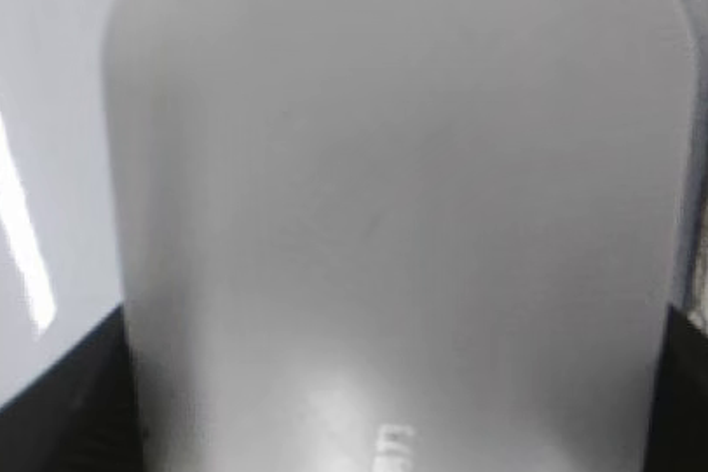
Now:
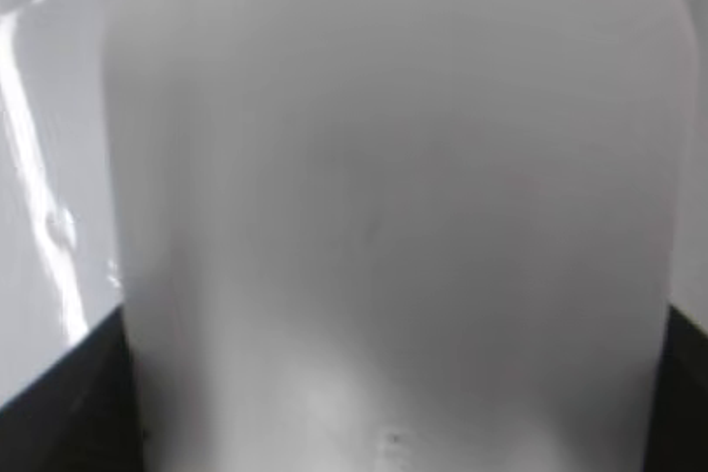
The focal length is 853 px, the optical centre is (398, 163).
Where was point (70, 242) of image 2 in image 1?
out of view
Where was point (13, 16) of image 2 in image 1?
out of view
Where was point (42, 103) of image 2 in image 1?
out of view
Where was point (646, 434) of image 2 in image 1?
on the gripper
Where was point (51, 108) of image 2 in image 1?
out of view
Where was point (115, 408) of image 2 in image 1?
on the gripper
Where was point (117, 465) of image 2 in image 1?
on the gripper
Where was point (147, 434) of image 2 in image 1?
on the gripper
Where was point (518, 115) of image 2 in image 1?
out of view
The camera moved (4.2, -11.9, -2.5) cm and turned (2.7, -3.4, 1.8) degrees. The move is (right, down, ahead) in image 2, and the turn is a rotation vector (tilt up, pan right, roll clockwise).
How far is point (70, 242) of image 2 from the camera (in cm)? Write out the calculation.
In image 1: out of view, so can't triangulate
Depth ≈ 14.5 cm
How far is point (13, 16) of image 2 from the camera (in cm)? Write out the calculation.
In image 1: out of view, so can't triangulate
Depth ≈ 12.8 cm
